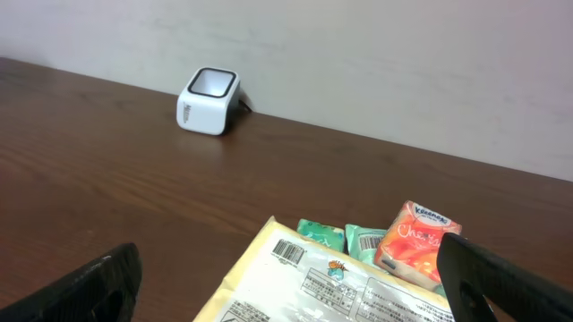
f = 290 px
Counting only the direction the gripper points, the teal packet @ 325,233 is ahead of the jaw tips by seventeen centimetres.
The side offset from the fingertips to the teal packet @ 325,233 works out to four centimetres right.
From the fingertips, the distance to the orange packet @ 406,251 comes to nineteen centimetres.
